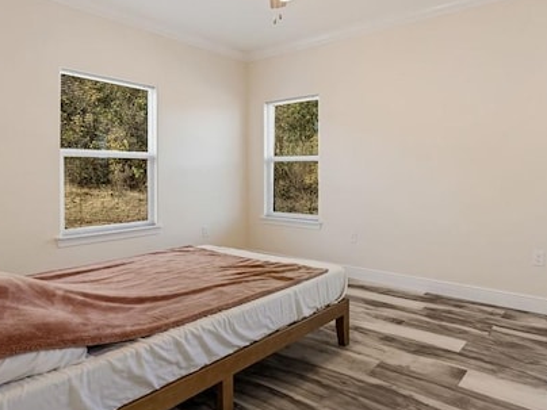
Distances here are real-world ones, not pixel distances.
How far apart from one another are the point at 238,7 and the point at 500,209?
9.88 feet

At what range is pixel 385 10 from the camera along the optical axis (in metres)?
3.46

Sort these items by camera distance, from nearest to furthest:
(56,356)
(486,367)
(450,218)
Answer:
(56,356) < (486,367) < (450,218)

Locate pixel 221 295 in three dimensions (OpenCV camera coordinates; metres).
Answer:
(-0.26, 0.47, 2.14)

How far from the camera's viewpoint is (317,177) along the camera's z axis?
4555 millimetres

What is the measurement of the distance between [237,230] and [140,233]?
1.32 meters

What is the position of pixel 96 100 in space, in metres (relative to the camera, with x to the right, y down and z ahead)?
(-1.64, -1.01, 3.87)

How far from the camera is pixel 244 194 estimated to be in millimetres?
5211

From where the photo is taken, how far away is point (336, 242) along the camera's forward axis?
4.37 m

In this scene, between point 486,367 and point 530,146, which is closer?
point 486,367

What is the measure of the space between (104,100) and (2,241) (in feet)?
4.85

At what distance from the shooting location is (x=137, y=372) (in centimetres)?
166

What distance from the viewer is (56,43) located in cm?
350

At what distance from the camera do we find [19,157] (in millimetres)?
3398

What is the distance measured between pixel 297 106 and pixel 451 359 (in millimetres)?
3317

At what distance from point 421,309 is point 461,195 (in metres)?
1.08

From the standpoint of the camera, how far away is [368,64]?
3887 mm

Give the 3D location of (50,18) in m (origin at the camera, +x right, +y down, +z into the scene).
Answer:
(-1.85, -1.60, 3.45)

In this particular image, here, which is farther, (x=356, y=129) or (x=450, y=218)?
(x=356, y=129)

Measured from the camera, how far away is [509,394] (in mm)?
1961

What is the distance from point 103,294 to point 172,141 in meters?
2.63

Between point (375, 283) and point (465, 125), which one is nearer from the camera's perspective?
point (465, 125)

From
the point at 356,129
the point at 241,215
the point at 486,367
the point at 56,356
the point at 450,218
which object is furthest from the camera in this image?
the point at 241,215
